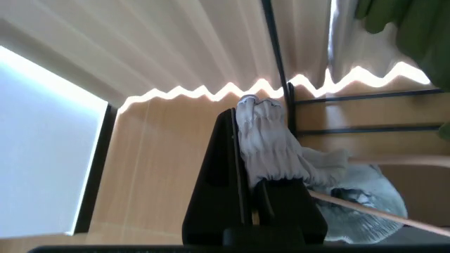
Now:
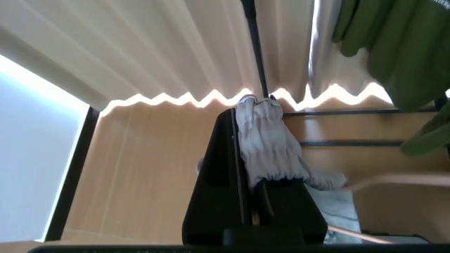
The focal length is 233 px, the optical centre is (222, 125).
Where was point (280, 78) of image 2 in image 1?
[297, 64]
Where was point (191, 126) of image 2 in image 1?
[207, 119]
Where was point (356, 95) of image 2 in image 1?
[382, 76]
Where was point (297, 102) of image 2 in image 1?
[316, 88]
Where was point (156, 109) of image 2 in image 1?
[172, 103]
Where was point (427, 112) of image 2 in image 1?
out of view
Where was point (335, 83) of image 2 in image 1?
[358, 66]
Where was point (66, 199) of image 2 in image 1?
[91, 195]
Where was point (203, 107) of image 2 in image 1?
[218, 100]
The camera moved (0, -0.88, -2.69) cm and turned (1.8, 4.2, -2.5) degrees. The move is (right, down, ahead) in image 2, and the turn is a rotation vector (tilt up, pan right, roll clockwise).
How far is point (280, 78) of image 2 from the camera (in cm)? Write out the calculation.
Match in image 1: (297, 64)
Lens distortion: small
Without the rotation = (297, 64) rotated by (-1.8, -4.2, 2.5) degrees = (280, 76)
Parallax in y = 76 - 78 = -2 px, too small to triangulate
Depth: about 118.9 cm
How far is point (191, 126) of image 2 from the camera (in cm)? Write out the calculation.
Match in image 1: (207, 119)
Lens distortion: small
Without the rotation = (207, 119) rotated by (-1.8, -4.2, 2.5) degrees = (190, 125)
Parallax in x = 190 - 191 = -1 px, too small to triangulate
Depth: about 140.9 cm
